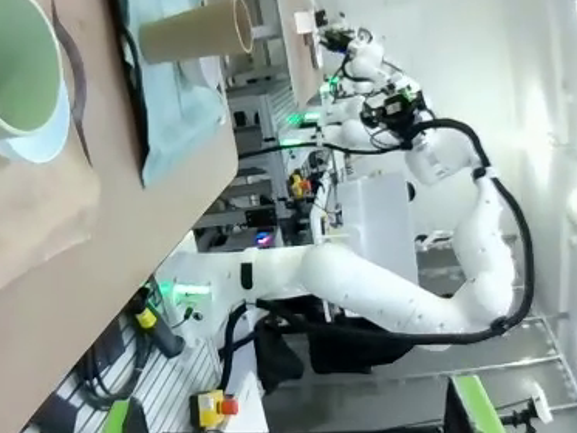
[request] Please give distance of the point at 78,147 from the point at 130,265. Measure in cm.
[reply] 20.7 cm or so.
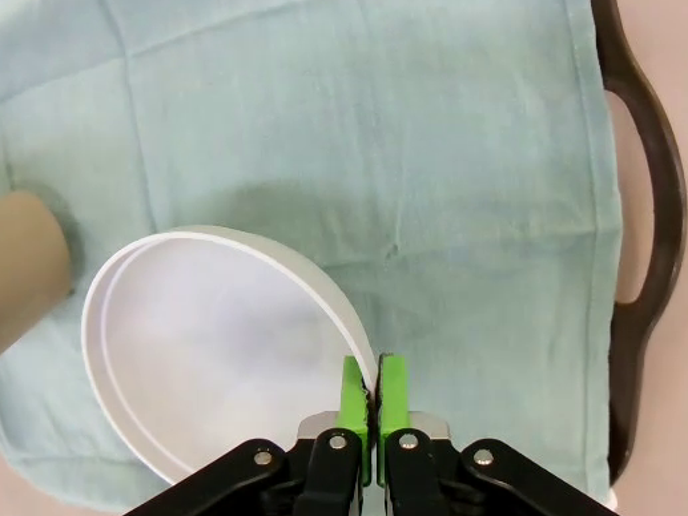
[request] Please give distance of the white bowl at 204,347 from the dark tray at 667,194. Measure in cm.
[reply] 19.9 cm or so.
